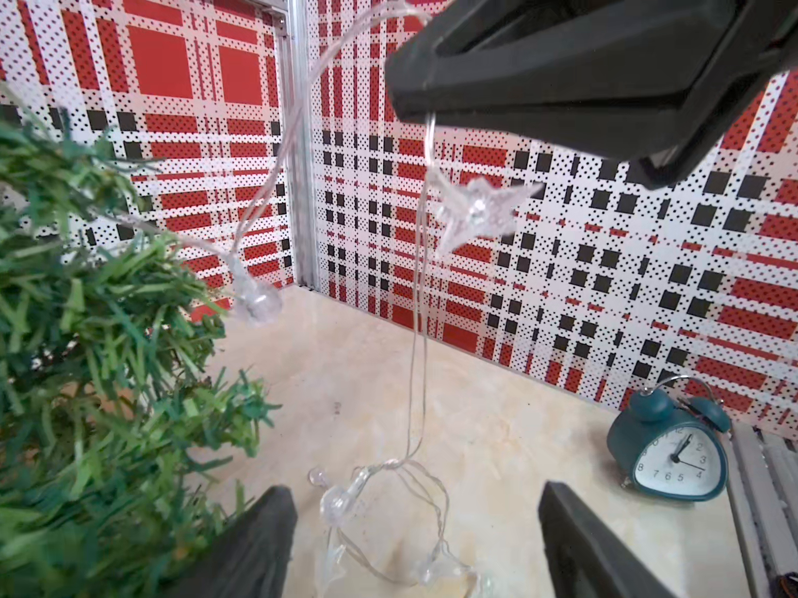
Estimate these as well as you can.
Could you estimate how far the teal alarm clock is from the fingertips of the gripper? (Unit: centimetres) Just the number.
Answer: 32.9
